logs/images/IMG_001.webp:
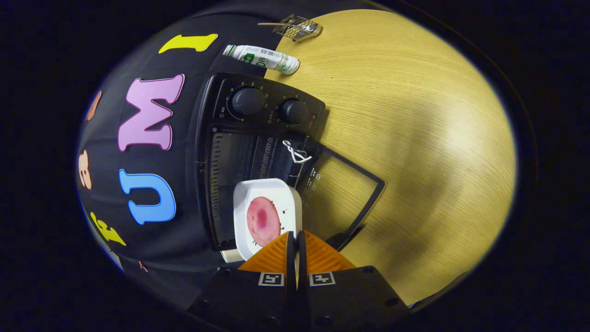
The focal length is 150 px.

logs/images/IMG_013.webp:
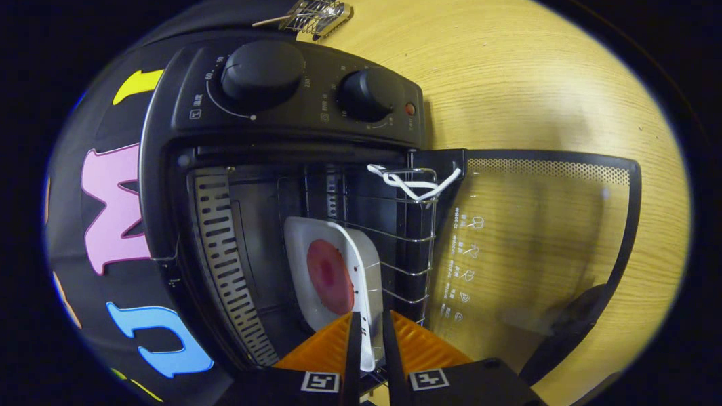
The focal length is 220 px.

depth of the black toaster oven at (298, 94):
9.8 centimetres.
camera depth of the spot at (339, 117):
11.6 centimetres.
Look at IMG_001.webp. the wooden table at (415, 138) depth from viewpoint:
14.2 centimetres.
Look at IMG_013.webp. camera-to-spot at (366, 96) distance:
11.0 centimetres.
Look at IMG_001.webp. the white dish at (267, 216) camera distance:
18.9 centimetres.
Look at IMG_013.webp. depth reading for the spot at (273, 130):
9.5 centimetres.
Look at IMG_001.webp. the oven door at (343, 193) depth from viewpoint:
22.2 centimetres.
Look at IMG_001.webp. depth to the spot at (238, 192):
23.0 centimetres.
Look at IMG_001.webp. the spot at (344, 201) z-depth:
22.0 centimetres.
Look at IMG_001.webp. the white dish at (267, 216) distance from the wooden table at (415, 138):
22.4 centimetres.
